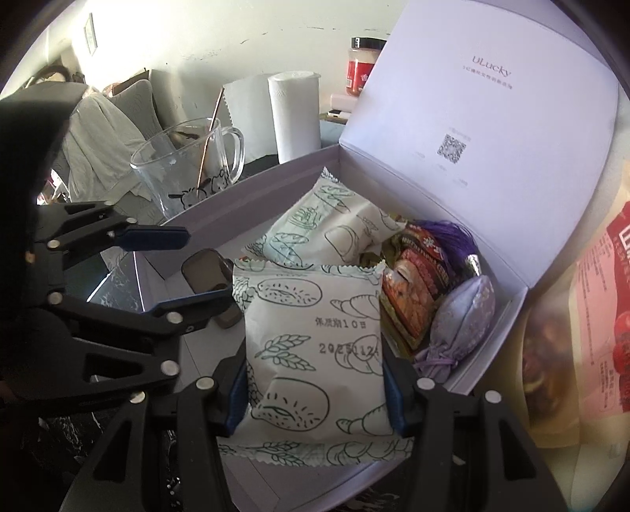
Say the depth of the printed bread packet @ x=315, y=347. Tell me briefly.

Close to 8cm.

Checking: how far is the open box @ x=252, y=197 from the point at x=385, y=308? Tell me briefly.

15cm or so.

Farther one, the open box @ x=252, y=197 or the point at x=250, y=128? Tell me briefly.

Farther: the point at x=250, y=128

the depth at the point at x=277, y=88? Tell me briefly.

The camera is 19cm from the point at x=277, y=88.

